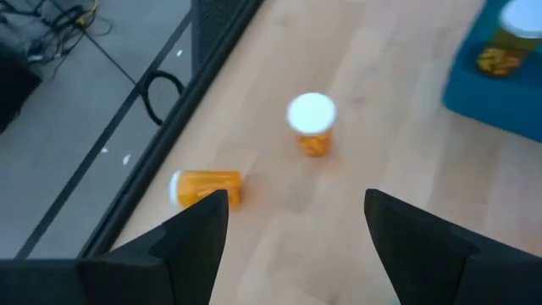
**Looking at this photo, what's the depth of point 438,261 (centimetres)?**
6.6 centimetres

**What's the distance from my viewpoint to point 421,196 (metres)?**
0.267 metres

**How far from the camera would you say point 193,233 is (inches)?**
2.8 inches

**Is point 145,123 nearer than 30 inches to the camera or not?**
no

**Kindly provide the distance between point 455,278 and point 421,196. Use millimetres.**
231 millimetres

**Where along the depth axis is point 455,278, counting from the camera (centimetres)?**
6.1 centimetres

